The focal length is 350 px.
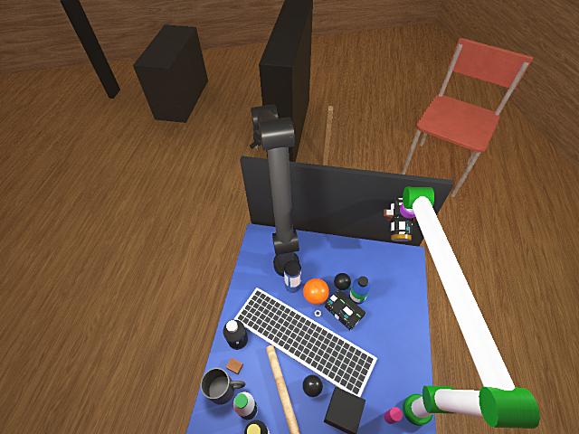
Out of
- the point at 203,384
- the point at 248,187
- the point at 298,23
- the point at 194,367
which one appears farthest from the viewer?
the point at 298,23

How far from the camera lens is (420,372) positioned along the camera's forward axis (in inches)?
39.62

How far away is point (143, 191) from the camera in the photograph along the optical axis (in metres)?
2.54

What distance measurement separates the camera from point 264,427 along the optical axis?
820 millimetres

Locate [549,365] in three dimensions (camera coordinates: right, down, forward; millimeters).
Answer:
(1357, 776, 1800)

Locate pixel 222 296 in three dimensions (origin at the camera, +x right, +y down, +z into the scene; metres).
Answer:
(-0.400, 0.470, 2.049)

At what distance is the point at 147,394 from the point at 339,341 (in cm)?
123.2

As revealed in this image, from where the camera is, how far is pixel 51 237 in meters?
2.31

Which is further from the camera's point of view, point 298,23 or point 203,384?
point 298,23

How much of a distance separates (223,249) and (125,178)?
1.03 metres

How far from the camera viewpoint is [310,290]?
1.08m

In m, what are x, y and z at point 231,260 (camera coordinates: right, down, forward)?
(-0.370, 0.278, 2.187)

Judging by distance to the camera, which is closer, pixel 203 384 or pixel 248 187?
pixel 203 384

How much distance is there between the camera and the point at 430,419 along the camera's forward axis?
0.91 meters

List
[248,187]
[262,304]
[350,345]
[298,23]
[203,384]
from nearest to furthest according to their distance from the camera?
1. [203,384]
2. [350,345]
3. [262,304]
4. [248,187]
5. [298,23]

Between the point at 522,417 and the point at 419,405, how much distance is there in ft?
1.30

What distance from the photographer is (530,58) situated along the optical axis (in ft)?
6.45

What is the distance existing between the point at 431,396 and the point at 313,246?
0.61 meters

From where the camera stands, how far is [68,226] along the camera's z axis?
2.36m

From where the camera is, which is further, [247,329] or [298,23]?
[298,23]

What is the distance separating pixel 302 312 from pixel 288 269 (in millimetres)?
165

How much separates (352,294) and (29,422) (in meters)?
1.75

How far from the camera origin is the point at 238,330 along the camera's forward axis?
97.6 centimetres
